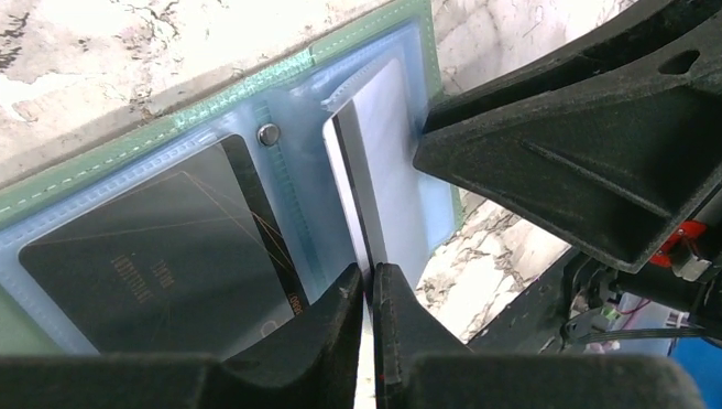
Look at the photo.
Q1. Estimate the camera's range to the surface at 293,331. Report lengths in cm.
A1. 9.0

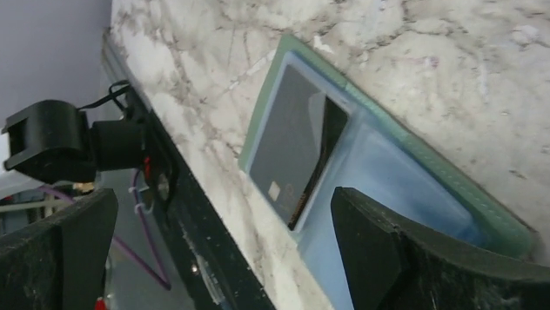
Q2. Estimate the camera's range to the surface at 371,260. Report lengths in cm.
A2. 11.1

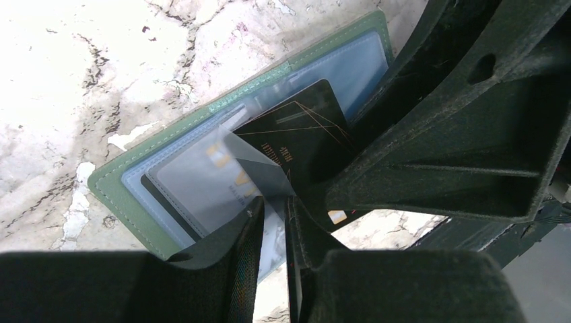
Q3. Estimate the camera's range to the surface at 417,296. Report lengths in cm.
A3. 3.1

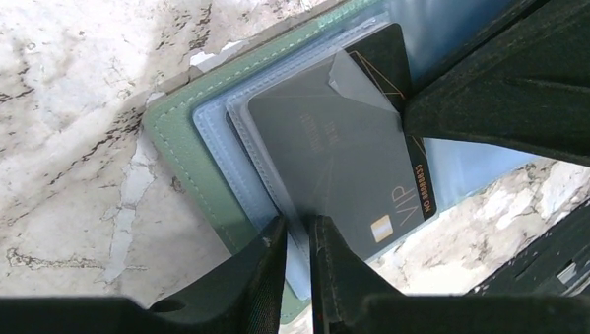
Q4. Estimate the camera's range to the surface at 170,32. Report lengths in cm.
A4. 11.9

